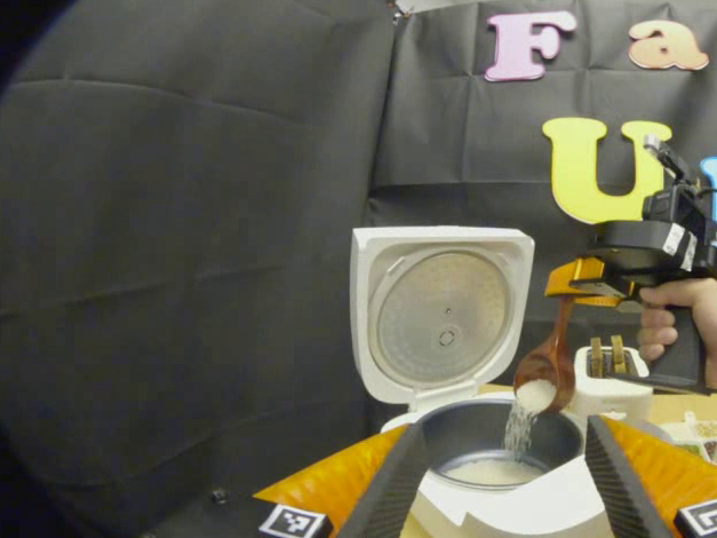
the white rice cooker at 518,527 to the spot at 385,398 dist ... 27.5 cm
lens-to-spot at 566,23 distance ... 76.9 cm
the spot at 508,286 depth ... 47.8 cm
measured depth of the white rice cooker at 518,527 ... 20.7 cm
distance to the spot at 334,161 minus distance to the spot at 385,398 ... 51.3 cm
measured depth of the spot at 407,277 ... 42.0 cm
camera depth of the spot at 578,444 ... 34.2 cm
